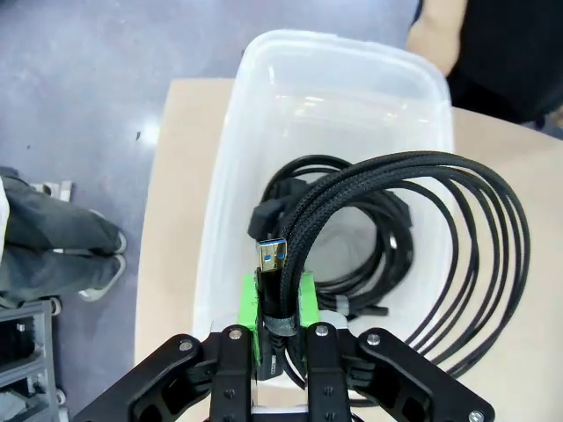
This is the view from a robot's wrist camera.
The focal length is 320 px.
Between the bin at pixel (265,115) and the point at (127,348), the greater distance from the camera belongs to the point at (127,348).
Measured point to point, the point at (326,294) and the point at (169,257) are 19.5 centimetres apart.
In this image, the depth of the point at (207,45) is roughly 137.9 centimetres.
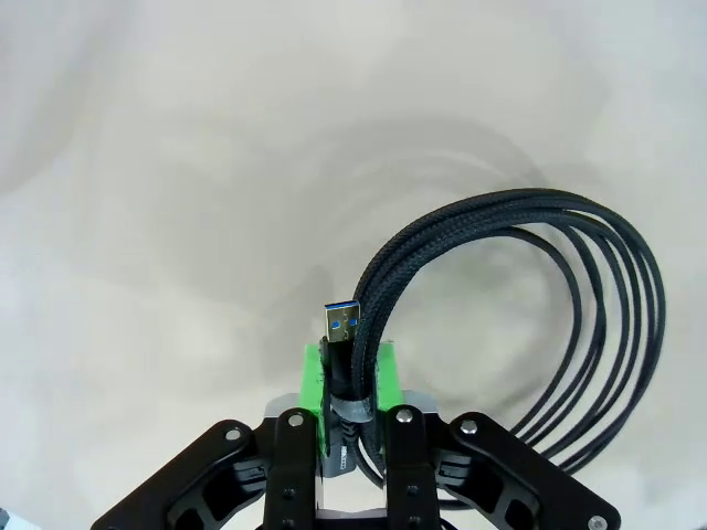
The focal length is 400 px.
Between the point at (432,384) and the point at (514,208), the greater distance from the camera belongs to the point at (432,384).
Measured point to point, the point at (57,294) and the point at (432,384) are 20.4 centimetres apart.
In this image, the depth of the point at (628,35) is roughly 14.8 centimetres.
